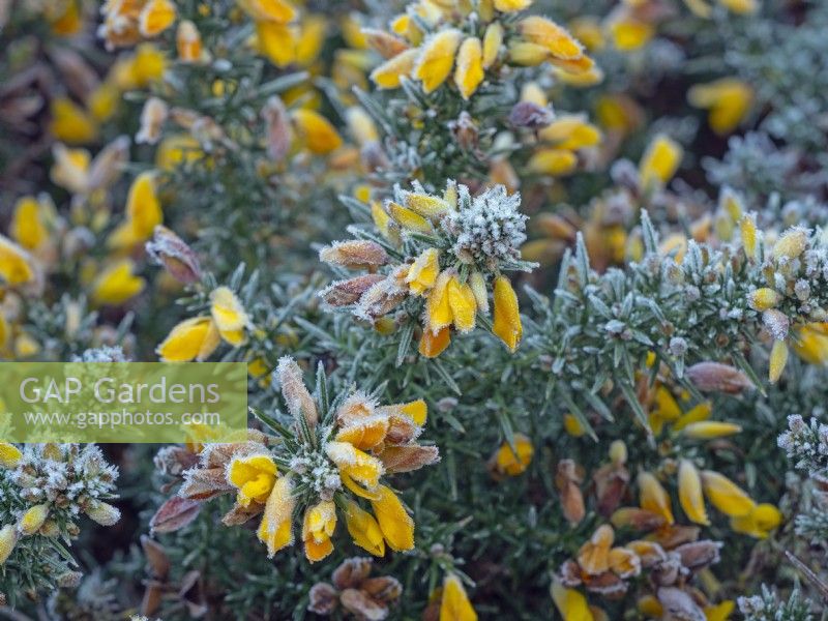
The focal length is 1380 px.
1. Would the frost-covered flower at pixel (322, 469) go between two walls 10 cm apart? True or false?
True.
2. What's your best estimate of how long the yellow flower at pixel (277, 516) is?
That's around 1.6 cm.
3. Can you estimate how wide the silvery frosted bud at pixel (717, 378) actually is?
0.7 cm or so.
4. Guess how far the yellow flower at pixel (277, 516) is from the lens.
27.3 cm from the camera.
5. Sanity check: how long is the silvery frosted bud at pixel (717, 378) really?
I'd guess 1.6 cm.
